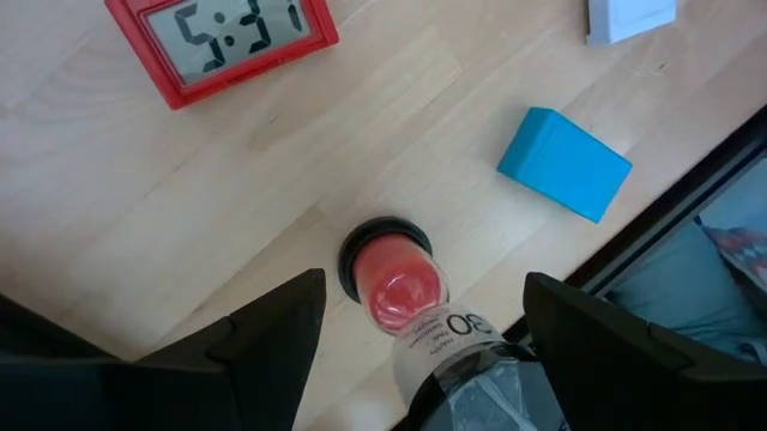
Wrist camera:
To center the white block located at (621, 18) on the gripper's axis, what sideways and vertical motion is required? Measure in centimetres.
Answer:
You'd move 9.0cm to the right and 8.0cm up.
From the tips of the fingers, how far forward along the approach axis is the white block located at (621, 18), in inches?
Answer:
Still 3.5in.
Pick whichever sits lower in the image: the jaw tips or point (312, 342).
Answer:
In the image, point (312, 342) appears lower than the jaw tips.
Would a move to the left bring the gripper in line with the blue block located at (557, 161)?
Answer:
No.
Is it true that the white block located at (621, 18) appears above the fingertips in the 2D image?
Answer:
Yes.
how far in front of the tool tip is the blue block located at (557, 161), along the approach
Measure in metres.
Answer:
That'd be 0.084m.
